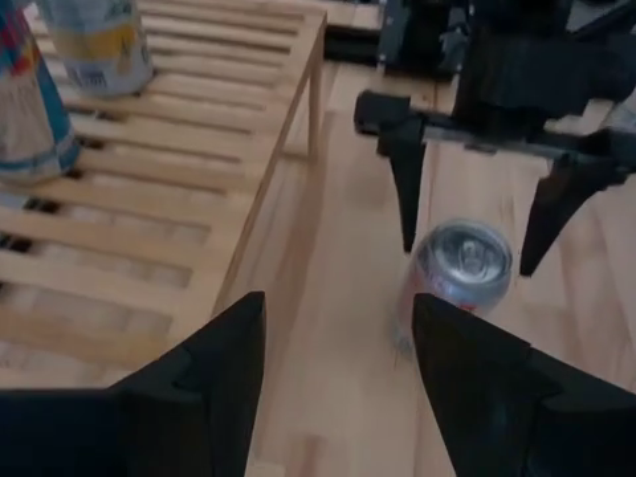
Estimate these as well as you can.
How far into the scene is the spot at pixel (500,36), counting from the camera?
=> Roughly 22.6 centimetres from the viewpoint.
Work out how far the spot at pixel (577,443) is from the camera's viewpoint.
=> Its depth is about 5.3 centimetres.
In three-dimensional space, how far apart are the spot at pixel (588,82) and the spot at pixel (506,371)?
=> I get 19.7 centimetres.
